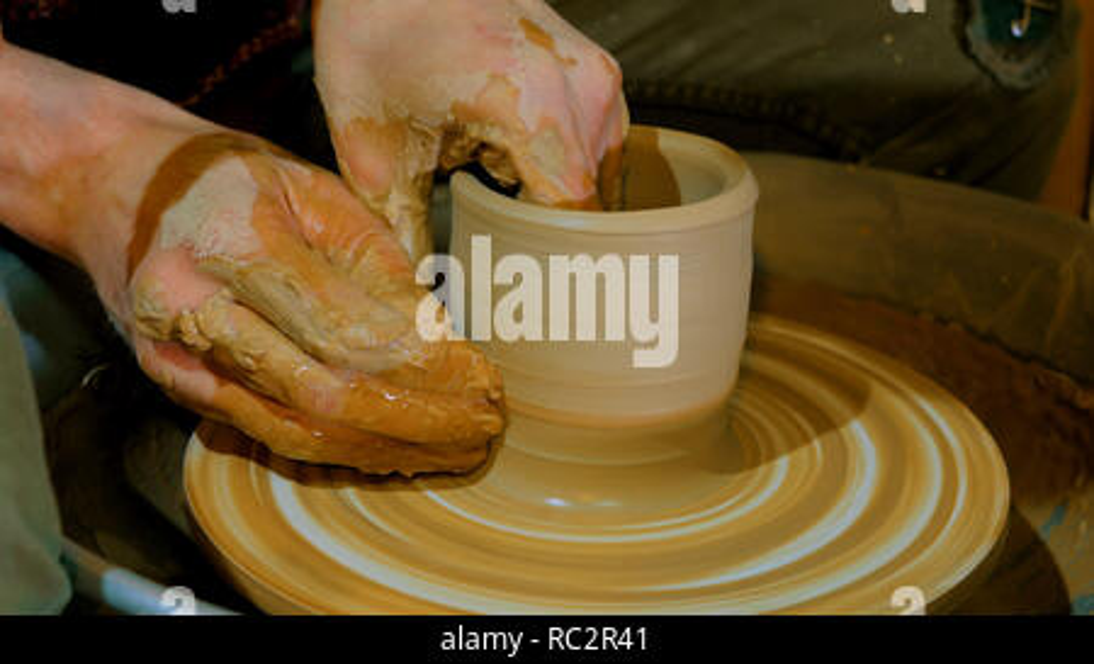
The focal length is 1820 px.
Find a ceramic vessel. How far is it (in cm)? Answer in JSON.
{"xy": [652, 229], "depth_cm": 61.4}
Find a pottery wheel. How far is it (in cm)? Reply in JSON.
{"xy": [638, 507], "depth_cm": 65.5}
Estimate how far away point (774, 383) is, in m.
0.752
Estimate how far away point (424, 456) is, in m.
0.652
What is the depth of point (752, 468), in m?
0.684
